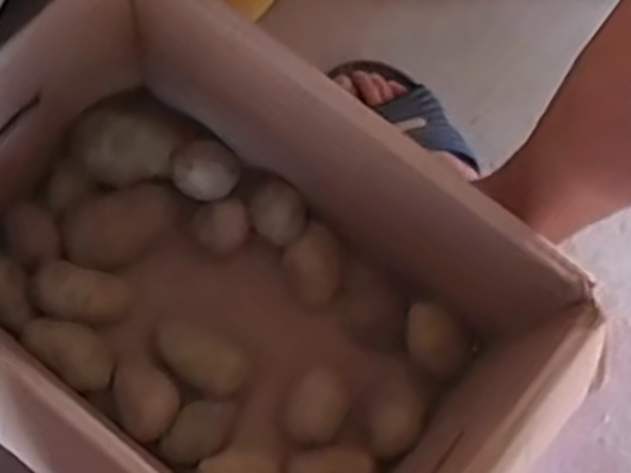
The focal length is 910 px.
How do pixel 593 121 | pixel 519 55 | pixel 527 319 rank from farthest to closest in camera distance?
1. pixel 519 55
2. pixel 527 319
3. pixel 593 121

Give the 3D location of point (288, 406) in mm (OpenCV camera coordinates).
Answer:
(-24, 142, 763)

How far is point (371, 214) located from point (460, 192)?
0.127m

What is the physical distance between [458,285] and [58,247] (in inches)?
13.20

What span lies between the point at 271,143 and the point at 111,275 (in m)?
0.180

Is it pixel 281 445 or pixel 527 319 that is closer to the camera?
pixel 527 319

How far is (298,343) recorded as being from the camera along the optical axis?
0.775m

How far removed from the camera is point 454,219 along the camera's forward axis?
62.2cm

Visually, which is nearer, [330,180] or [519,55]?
[330,180]

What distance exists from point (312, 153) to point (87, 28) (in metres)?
0.192

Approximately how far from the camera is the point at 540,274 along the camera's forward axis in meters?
0.604

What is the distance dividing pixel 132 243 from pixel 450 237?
0.281 meters

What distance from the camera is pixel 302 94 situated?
61.8cm

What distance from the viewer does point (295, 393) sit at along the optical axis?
30.19 inches

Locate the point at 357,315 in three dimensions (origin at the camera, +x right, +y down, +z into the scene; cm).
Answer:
(3.3, 6.7, 78.2)

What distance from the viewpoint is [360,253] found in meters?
0.788

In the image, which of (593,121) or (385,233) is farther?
(385,233)

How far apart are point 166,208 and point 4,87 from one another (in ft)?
0.700

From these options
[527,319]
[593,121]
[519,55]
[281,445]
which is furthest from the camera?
[519,55]

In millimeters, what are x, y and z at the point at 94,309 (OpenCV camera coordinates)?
(-188, 62, 755)

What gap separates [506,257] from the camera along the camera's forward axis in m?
0.614

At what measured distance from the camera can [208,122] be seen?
2.577 ft

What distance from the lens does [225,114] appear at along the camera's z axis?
0.749m
